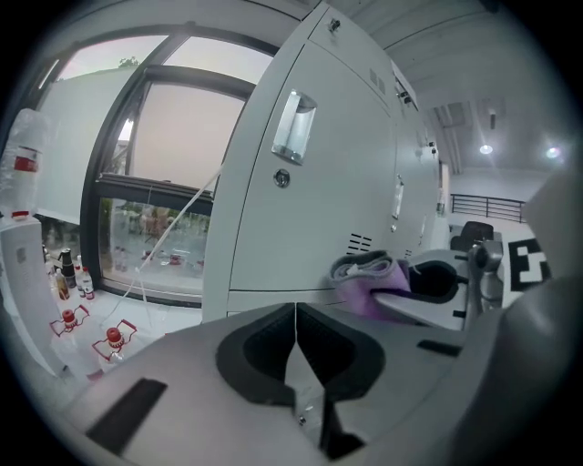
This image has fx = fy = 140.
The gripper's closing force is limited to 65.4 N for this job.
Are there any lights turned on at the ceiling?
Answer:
Yes, there are lights on at the ceiling.
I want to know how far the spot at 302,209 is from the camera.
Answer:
16.8 cm
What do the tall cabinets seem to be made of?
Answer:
They seem to be made of painted metal.
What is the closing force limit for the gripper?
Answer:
The closing force limit is 65.4 N.
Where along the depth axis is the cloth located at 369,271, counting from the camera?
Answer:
12.6 cm
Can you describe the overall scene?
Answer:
This is a wide fisheye view of an indoor room, with gripper jaws in the foreground and tall pale lockers behind them. A purple cloth is held in another gripper on the right. On the left there are large dark-framed windows, with several bottles and containers near them.
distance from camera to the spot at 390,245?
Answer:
29.4 cm
